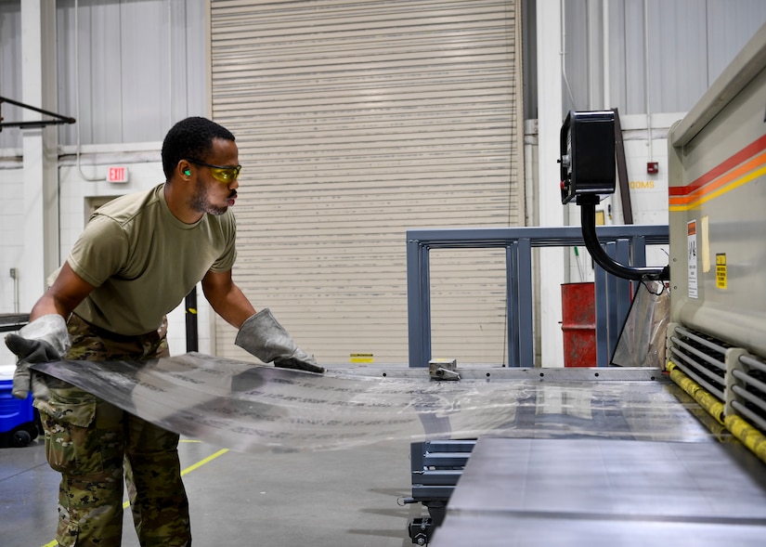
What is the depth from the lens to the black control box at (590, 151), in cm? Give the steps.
Edge pixels: (573, 110), (574, 201)
Real size across the view ≈ 32.9 cm
Size in the image = √((574 - 573)² + (201 - 110)²) = 91 px
Focal length ≈ 680 px
Depth = focal length · real size / size in the image = 680 · 32.9 / 91 = 245.8 cm
